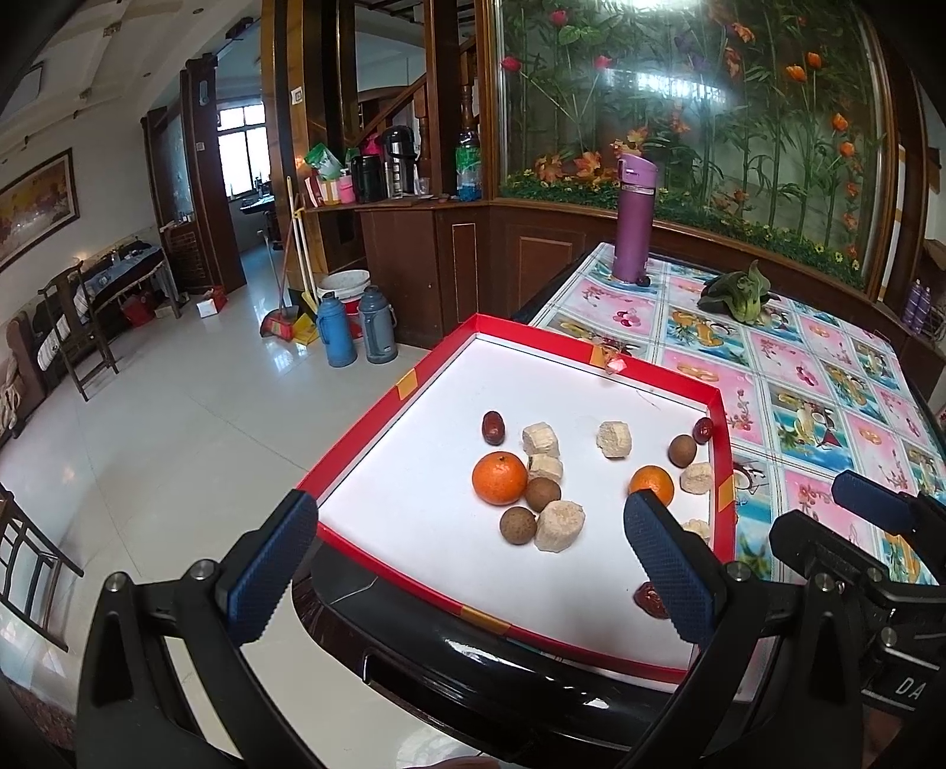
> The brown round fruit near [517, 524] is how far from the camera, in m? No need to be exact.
Approximately 0.19 metres
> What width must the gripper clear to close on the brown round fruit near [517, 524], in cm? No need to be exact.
Approximately 2 centimetres
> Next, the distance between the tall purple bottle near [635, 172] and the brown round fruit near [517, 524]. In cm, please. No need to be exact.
Approximately 54 centimetres
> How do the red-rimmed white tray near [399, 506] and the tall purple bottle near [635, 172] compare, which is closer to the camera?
The red-rimmed white tray
